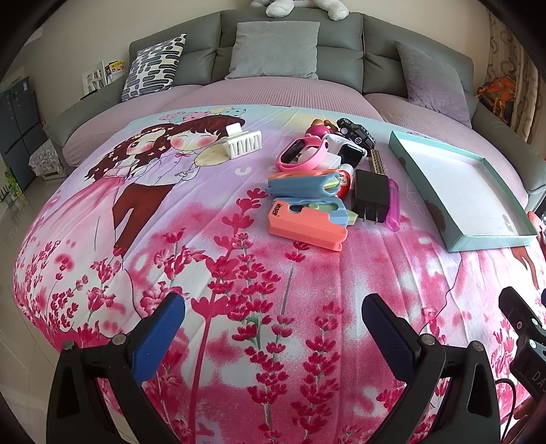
The purple lighter at 392,204 or pixel 241,143: which one is farther away from the camera?
Answer:
Comparing how far the purple lighter at 392,204 and pixel 241,143 are from the camera, the farther is pixel 241,143.
The pink watch at 302,153 or the blue case at 302,182: which one is farther away from the camera?
Answer:
Comparing how far the pink watch at 302,153 and the blue case at 302,182 are from the camera, the farther is the pink watch.
The black toy car at 357,131 or the orange case at 305,224: which one is farther away from the camera?
Answer:
Comparing how far the black toy car at 357,131 and the orange case at 305,224 are from the camera, the farther is the black toy car.
The black plug adapter at 370,196 or the white comb-like holder at 243,141: which one is farther away from the camera?
Answer:
Comparing how far the black plug adapter at 370,196 and the white comb-like holder at 243,141 are from the camera, the farther is the white comb-like holder.
Pixel 371,182 or pixel 173,272: which one is farther away from the camera?
Answer:
Comparing how far pixel 371,182 and pixel 173,272 are from the camera, the farther is pixel 371,182.
